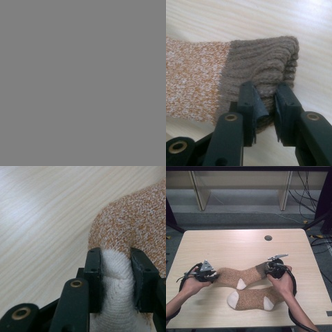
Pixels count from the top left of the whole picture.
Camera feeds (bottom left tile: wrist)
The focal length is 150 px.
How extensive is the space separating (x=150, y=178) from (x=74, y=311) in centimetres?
20.1

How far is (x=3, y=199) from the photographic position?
23.0 centimetres

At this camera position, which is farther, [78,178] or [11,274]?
[78,178]

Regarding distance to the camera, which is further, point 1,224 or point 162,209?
point 1,224

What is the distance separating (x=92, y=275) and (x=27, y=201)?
0.596 feet

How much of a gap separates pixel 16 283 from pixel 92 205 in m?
0.125

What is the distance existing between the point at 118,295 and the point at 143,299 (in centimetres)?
1.4

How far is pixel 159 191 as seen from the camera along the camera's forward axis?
0.135 meters

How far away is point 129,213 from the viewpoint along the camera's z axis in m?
0.120

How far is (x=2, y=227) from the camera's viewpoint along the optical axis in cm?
20.7

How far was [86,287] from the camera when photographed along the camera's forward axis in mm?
69

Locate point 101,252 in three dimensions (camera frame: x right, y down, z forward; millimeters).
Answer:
(13, 2, 102)

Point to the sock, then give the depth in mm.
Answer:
(163, 220), 121 mm

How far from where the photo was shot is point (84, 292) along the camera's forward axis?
2.56 inches

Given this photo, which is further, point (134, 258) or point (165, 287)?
point (134, 258)

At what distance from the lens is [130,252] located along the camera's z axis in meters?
0.096

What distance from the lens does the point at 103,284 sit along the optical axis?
87mm

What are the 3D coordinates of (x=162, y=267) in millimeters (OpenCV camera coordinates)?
(63, 15, 111)
